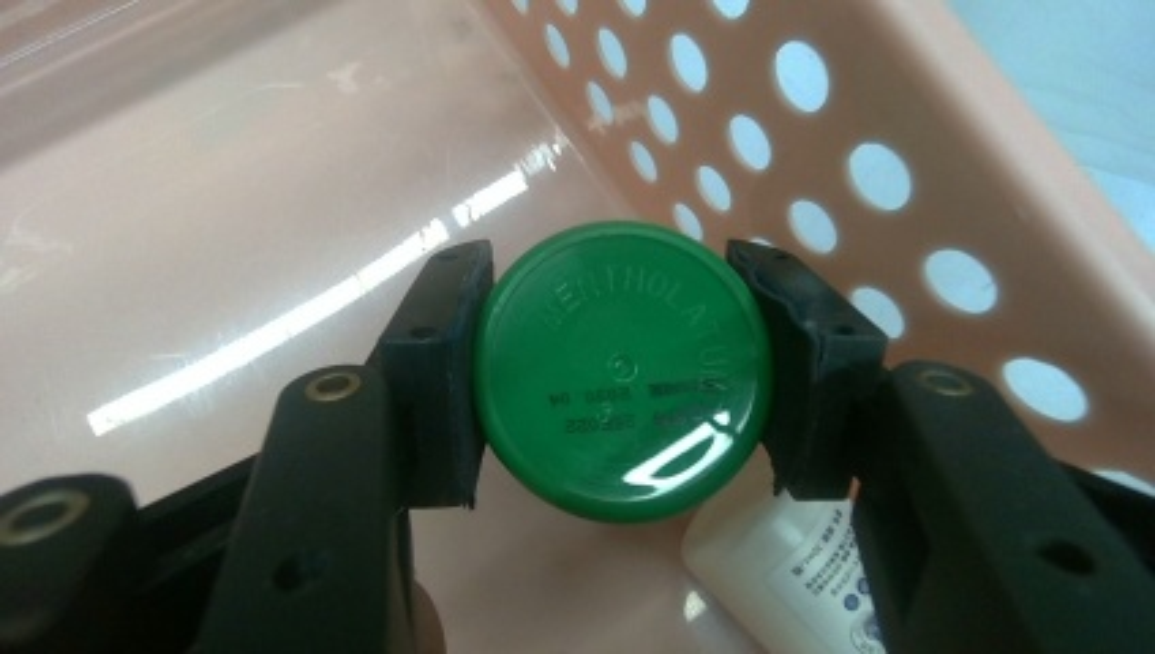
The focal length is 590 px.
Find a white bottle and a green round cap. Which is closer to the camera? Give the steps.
White bottle: at (766, 546), depth ~ 9.8 cm
Green round cap: at (622, 369), depth ~ 7.3 cm
Depths: 7.3 < 9.8
Answer: green round cap
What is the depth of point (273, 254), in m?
0.129
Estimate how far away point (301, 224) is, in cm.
13.1
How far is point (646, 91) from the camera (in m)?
0.101
